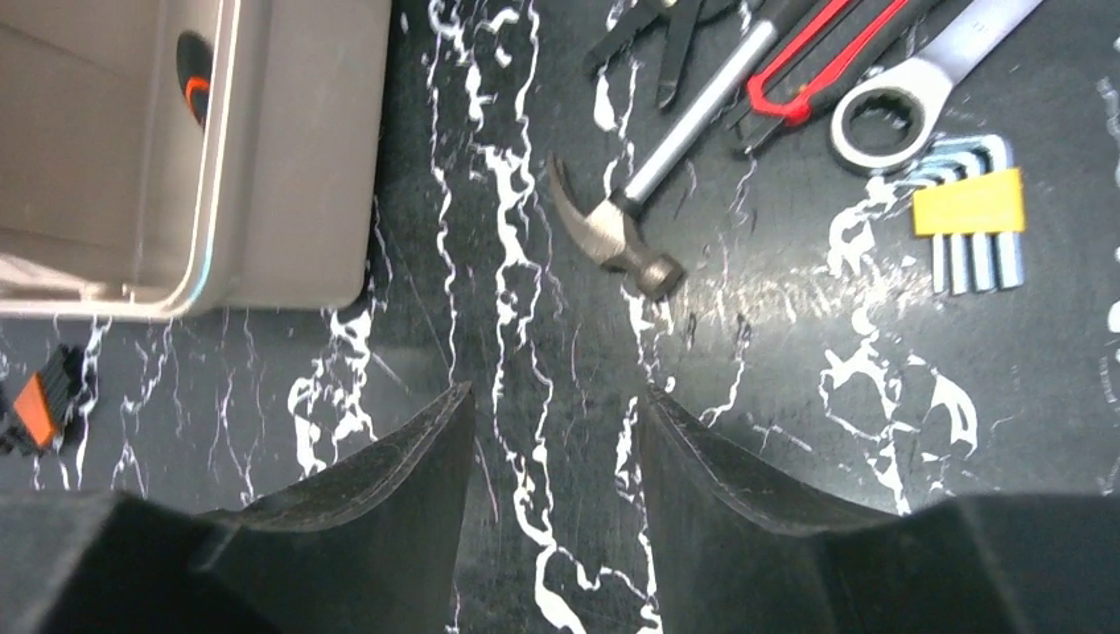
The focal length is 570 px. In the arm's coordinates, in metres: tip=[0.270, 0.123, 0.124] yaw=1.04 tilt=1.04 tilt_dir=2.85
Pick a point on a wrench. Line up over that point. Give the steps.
Wrench: at (911, 86)
Where the gripper would land: (649, 393)
Gap right in the picture ≈ 0.109 m
Gap up in the picture ≈ 0.115 m
Picture right, in the arm's axes = (cos(yaw), sin(yaw)) = (cos(1.04), sin(1.04)) = (0.506, 0.862)
Picture up, in the arm's axes = (-sin(yaw), cos(yaw)) = (-0.862, 0.506)
Move = gap right × picture right + gap up × picture up = 0.109 × (0.506, 0.862) + 0.115 × (-0.862, 0.506) = (-0.044, 0.152) m
Target = tip + move = (0.270, 0.123) + (-0.044, 0.152) = (0.226, 0.275) m
Distance to move = √((-0.044)² + 0.152²) = 0.158 m
Lined up before moving (within 0.02 m)? 0.158 ≥ 0.02, so no
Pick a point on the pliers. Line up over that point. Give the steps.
Pliers: at (818, 65)
Where the gripper would land: (649, 393)
Gap right in the picture ≈ 0.076 m
Gap up in the picture ≈ 0.129 m
Picture right, in the arm's axes = (cos(yaw), sin(yaw)) = (cos(1.04), sin(1.04)) = (0.506, 0.862)
Picture up, in the arm's axes = (-sin(yaw), cos(yaw)) = (-0.862, 0.506)
Move = gap right × picture right + gap up × picture up = 0.076 × (0.506, 0.862) + 0.129 × (-0.862, 0.506) = (-0.073, 0.131) m
Target = tip + move = (0.270, 0.123) + (-0.073, 0.131) = (0.197, 0.254) m
Distance to move = √((-0.073)² + 0.131²) = 0.150 m
Lined up before moving (within 0.02 m)? 0.150 ≥ 0.02, so no
